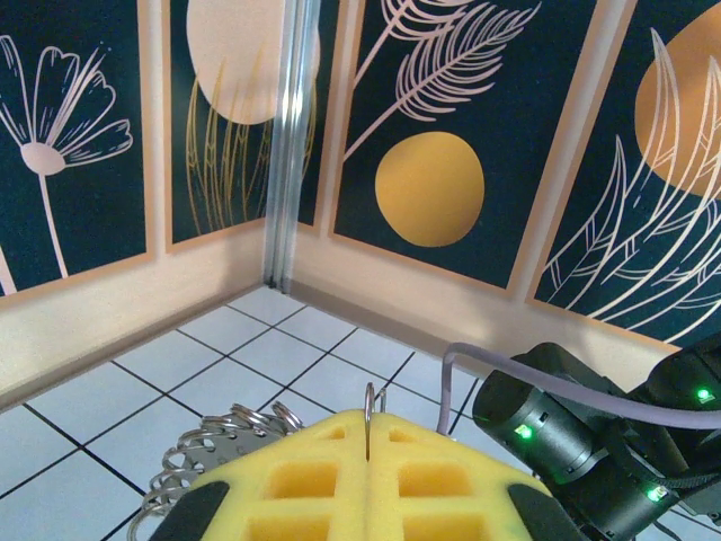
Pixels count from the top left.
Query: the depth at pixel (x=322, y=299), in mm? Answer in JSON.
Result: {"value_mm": 845}
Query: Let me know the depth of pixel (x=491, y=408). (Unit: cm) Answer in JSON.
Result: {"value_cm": 28}
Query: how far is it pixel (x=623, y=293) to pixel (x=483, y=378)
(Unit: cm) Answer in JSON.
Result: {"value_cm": 22}
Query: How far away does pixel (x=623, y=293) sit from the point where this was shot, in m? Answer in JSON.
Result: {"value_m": 0.61}
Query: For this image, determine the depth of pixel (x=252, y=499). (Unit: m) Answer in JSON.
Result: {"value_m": 0.06}
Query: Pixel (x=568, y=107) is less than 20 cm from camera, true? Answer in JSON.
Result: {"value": false}
